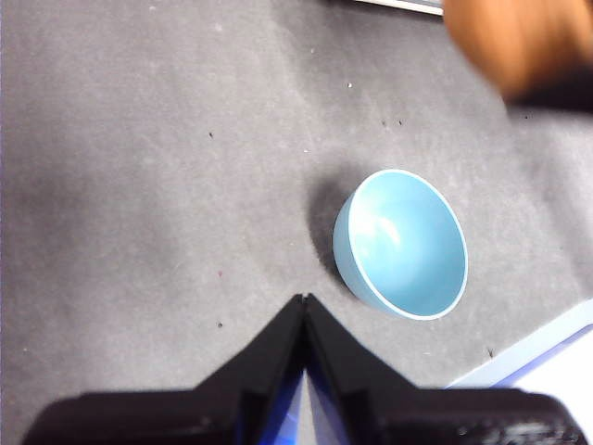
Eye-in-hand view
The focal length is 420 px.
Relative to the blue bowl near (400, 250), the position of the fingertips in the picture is lower.
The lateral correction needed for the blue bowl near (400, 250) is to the right.
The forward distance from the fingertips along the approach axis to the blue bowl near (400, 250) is 245 mm.
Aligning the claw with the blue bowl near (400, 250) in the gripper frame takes 87 mm to the right and 87 mm down.
